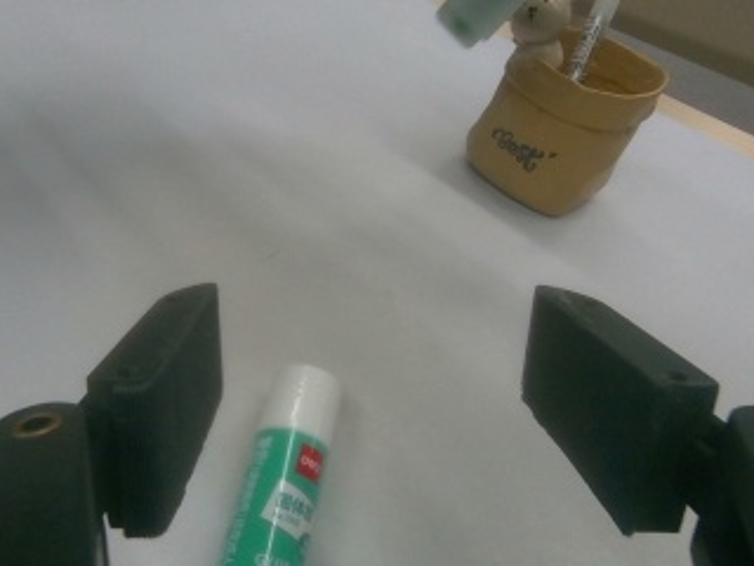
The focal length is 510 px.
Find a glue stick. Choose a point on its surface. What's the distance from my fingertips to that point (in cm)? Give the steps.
Where the fingertips would meet: at (366, 322), depth ≈ 11.2 cm
Glue stick: at (276, 503), depth ≈ 14.9 cm
Ahead = object depth − fingertip depth = 14.9 − 11.2 = 3.7 cm
Right of the fingertips ≈ -2.3 cm
Down from the fingertips ≈ 5.6 cm
Total distance = √(ahead² + right² + down²) = √(3.7² + (-2.3)² + 5.6²) = 7.1 cm
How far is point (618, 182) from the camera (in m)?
0.330
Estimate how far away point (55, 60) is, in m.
0.354
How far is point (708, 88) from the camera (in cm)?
139.5
